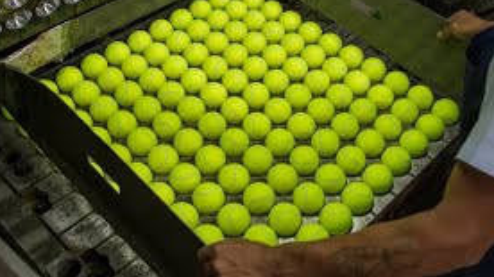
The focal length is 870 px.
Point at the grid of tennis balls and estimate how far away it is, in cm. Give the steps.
Position in the image: (255, 117)
Edge pixels: (43, 81), (426, 149)
Size in pixels = √((426 − 43)² + (149 − 81)²) = 389 px
Physical size ≈ 76.4 cm
Distance from the camera = focal length × physical size / size in pixels = 870 × 76.4 / 389 = 170.9 cm
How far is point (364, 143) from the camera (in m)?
1.684
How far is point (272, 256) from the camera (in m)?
1.171
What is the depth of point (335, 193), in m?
1.611
